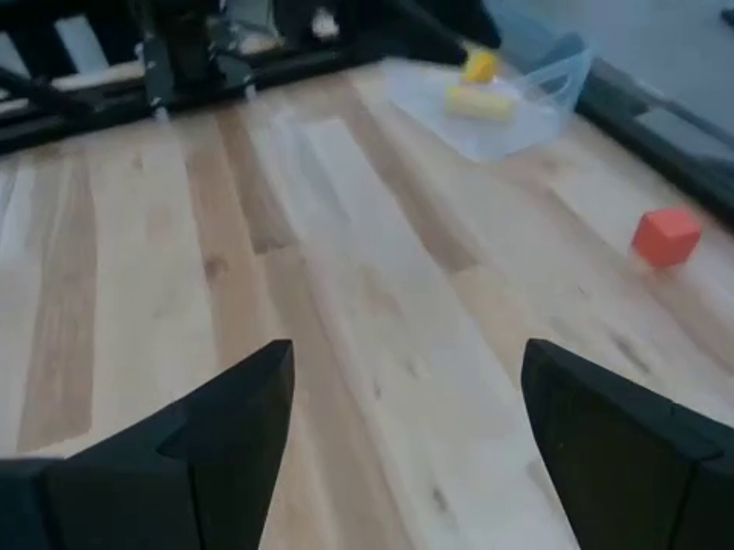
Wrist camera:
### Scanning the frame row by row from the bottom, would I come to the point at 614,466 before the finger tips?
Yes.

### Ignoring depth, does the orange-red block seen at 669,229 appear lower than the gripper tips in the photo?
No.

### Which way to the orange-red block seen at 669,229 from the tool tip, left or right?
Hmm, right.

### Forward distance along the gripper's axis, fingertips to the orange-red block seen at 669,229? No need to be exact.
Close to 0.25 m.

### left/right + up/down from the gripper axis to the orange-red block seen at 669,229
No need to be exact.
Shift 0.21 m to the right and 0.04 m down.

